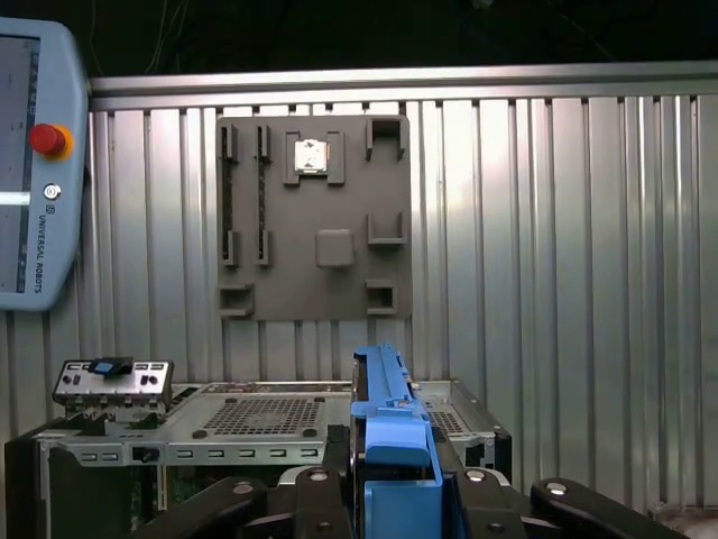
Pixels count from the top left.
Of the grey fixture plate and the blue side rail, which lies nearer to the camera?
A: the grey fixture plate B: the blue side rail
Answer: B
Does the grey fixture plate fit in 0.1 m of space side to side?
A: Yes B: No
Answer: B
Judging from the image, how far is the grey fixture plate @ [314, 213] from the pendant @ [35, 168]?
A: 0.539 m B: 1.017 m C: 0.286 m
Answer: C
depth from camera for the pendant
A: 0.445 m B: 0.866 m
Answer: A
